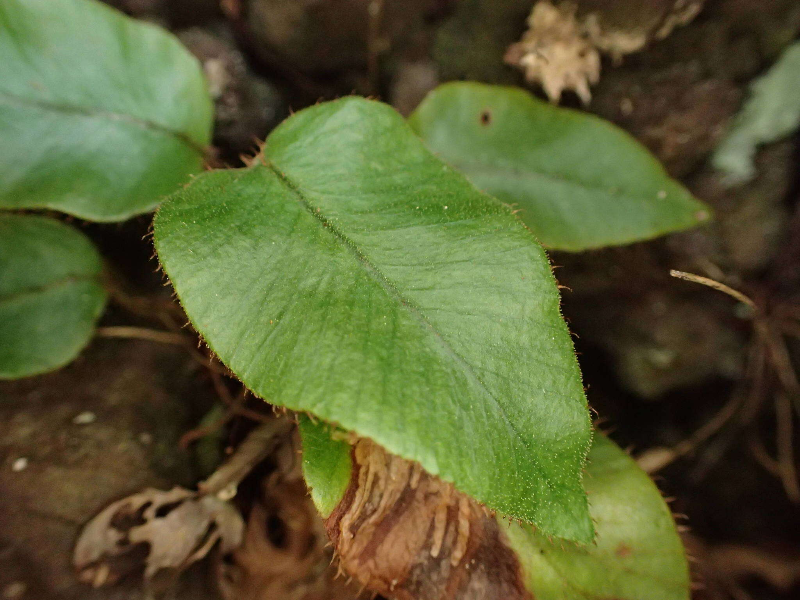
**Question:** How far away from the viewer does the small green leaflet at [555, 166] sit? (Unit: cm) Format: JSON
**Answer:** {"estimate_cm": 9.8}

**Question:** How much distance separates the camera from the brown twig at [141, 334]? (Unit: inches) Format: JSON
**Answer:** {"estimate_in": 3.9}

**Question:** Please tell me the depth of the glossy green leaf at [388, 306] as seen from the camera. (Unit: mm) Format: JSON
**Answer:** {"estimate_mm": 68}

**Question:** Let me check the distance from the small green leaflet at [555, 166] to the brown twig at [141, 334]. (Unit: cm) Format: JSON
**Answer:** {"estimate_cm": 6.4}

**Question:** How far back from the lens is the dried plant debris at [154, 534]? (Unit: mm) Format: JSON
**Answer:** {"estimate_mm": 87}

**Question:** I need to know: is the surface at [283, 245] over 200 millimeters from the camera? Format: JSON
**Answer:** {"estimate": false}

